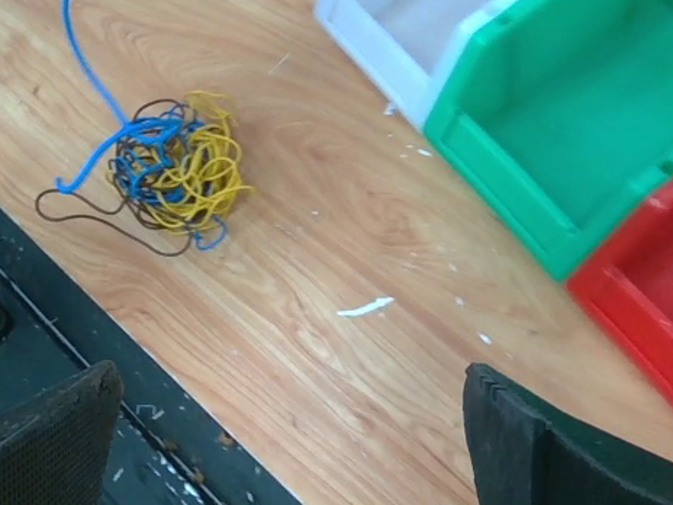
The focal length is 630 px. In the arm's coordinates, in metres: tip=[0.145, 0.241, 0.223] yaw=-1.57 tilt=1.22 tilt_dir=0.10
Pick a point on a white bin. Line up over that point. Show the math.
White bin: at (406, 3)
Going straight down, the gripper lands at: (408, 456)
Gap right in the picture: about 0.014 m
Gap up in the picture: about 0.302 m
Picture right, in the arm's axes = (cos(yaw), sin(yaw)) = (cos(-1.57), sin(-1.57)) = (0.001, -1.000)
Picture up, in the arm's axes = (-sin(yaw), cos(yaw)) = (1.000, 0.001)
Move = gap right * picture right + gap up * picture up = 0.014 * (0.001, -1.000) + 0.302 * (1.000, 0.001) = (0.302, -0.014) m
New position = tip + move = (0.145, 0.241) + (0.302, -0.014) = (0.447, 0.227) m
Length of the move = sqrt(0.302^2 + (-0.014)^2) = 0.302 m
Lined up before the move (within 0.02 m)? 0.302 >= 0.02, so no
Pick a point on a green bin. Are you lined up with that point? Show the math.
Green bin: at (641, 54)
Going straight down, the gripper lands at: (408, 456)
Gap right in the picture: about 0.152 m
Gap up in the picture: about 0.230 m
Picture right, in the arm's axes = (cos(yaw), sin(yaw)) = (cos(-1.57), sin(-1.57)) = (0.001, -1.000)
Picture up, in the arm's axes = (-sin(yaw), cos(yaw)) = (1.000, 0.001)
Move = gap right * picture right + gap up * picture up = 0.152 * (0.001, -1.000) + 0.230 * (1.000, 0.001) = (0.230, -0.152) m
New position = tip + move = (0.145, 0.241) + (0.230, -0.152) = (0.375, 0.089) m
Length of the move = sqrt(0.230^2 + (-0.152)^2) = 0.276 m
Lined up (within 0.02 m)? 0.276 >= 0.02, so no
